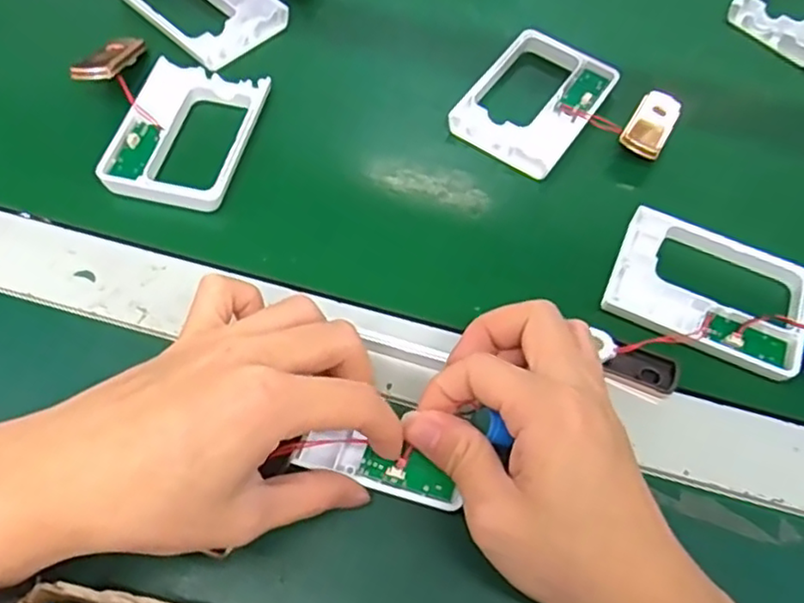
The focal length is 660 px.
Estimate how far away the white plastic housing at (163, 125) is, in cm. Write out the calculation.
Endpoints: (201, 67), (143, 200)
Physical size ~ 8.1 cm
Apparent size = sqrt((201 - 143)**2 + (200 - 67)**2) = 145 px
Distance from the camera = focal length * physical size / apparent size = 660 * 8.1 / 145 = 36.9 cm
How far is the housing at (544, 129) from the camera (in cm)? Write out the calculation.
Endpoints: (572, 48), (490, 155)
Physical size ~ 8.1 cm
Apparent size = sqrt((572 - 490)**2 + (155 - 48)**2) = 135 px
Distance from the camera = focal length * physical size / apparent size = 660 * 8.1 / 135 = 39.6 cm
